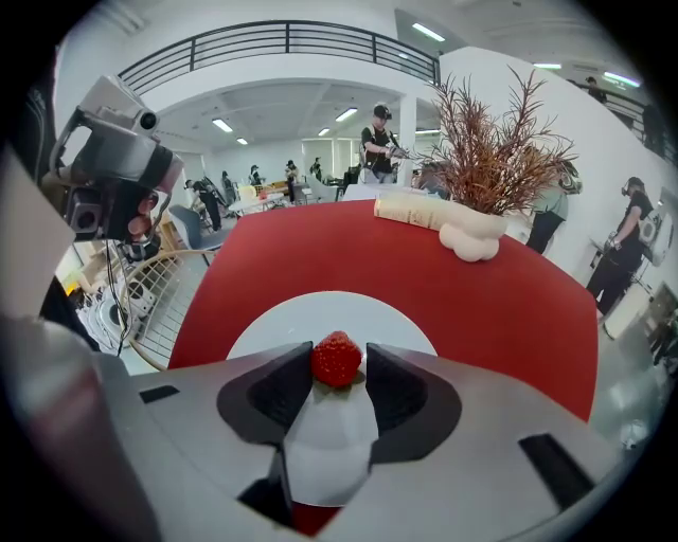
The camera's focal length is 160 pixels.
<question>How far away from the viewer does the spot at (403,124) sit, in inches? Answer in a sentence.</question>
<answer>The distance from the camera to the spot at (403,124) is 91.0 inches.</answer>
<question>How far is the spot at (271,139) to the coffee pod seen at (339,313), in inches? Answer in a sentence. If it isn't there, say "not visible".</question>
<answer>not visible</answer>
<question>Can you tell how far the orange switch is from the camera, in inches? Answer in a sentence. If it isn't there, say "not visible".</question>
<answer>not visible</answer>
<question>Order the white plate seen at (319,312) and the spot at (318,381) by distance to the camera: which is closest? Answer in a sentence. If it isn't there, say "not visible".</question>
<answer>Depth-wise, of the white plate seen at (319,312) and the spot at (318,381), the nearer is the spot at (318,381).</answer>
